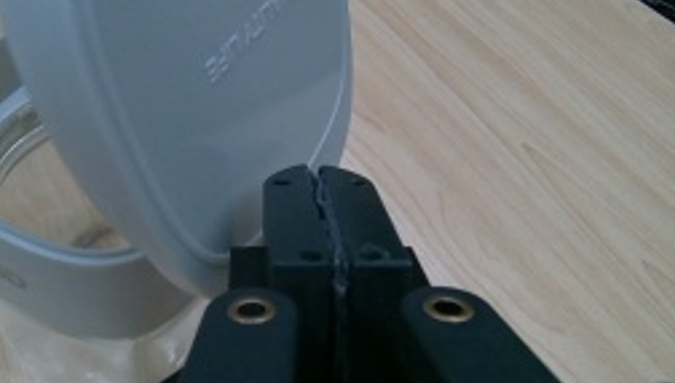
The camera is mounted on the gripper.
Give the pixel coordinates of a light wooden counter. column 553, row 121
What's the spatial distance between the point at column 531, row 175 and the point at column 97, row 378? It comes to 21.8 centimetres.
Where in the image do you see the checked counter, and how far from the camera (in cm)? I can't tell, because I don't see any checked counter.
Depth of the point at column 499, row 210 from the viewer? It's 28.0 centimetres away.
